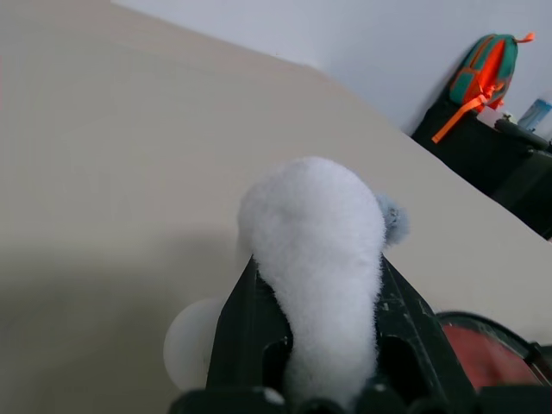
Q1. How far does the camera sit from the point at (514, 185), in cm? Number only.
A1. 97.7

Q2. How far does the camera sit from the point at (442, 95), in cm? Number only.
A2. 104.9

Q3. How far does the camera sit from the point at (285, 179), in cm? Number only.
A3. 7.4

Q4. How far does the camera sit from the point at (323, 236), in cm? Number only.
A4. 6.4

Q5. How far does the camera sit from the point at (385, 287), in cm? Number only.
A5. 6.9

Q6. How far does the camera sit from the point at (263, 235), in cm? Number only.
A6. 7.0

